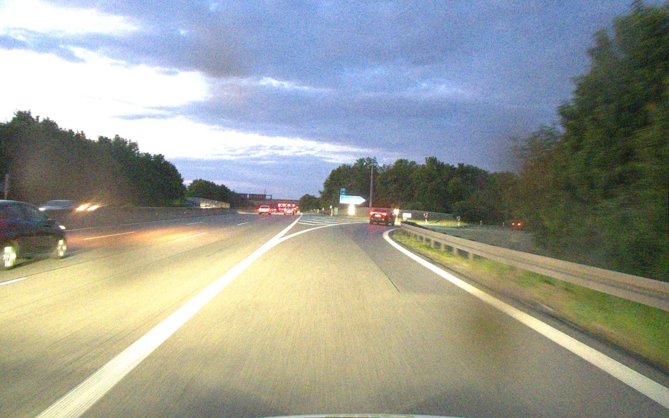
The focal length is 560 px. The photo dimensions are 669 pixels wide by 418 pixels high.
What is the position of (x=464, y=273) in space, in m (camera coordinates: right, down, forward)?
(2.96, 1.54, 13.39)

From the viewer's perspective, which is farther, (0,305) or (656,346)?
(0,305)

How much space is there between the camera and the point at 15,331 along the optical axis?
6.52 meters

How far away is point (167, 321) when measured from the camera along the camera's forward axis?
7.09 meters

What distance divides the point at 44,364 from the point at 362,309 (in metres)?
4.26

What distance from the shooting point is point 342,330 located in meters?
6.78

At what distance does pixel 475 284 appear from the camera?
11.3 metres

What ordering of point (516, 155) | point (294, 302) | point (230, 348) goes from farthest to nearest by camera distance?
point (516, 155) > point (294, 302) > point (230, 348)

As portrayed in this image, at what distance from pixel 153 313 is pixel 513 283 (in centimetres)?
714

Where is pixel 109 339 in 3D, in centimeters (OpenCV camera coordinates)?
(-255, 142, 624)

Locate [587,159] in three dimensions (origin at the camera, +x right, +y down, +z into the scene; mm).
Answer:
(8227, -1478, 18653)

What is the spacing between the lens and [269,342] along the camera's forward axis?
610cm

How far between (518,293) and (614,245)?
20.5ft

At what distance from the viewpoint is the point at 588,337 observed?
21.9 feet

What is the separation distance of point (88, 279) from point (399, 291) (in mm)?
6086

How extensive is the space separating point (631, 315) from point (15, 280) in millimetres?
10530

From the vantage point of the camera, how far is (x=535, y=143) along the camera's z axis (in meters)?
22.5

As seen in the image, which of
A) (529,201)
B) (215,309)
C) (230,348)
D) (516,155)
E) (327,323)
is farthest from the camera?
(529,201)

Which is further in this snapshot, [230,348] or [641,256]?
[641,256]

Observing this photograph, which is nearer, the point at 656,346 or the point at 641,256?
the point at 656,346

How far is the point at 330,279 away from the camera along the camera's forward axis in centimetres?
1159

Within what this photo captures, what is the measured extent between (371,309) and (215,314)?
225 cm

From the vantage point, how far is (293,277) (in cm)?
1165
